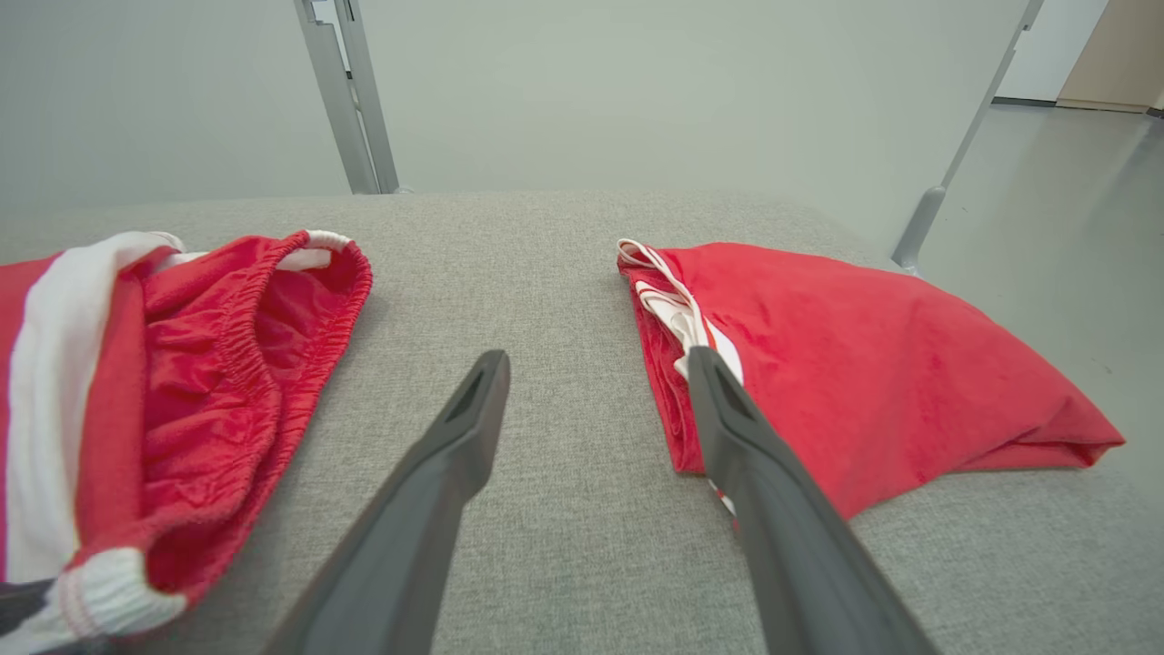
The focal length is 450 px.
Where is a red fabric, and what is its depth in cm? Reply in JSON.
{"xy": [240, 335], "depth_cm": 18.2}
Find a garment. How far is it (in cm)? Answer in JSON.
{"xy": [175, 347], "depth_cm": 18.1}
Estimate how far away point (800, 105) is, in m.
0.676
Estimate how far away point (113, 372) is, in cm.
16.4
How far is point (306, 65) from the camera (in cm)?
57.9
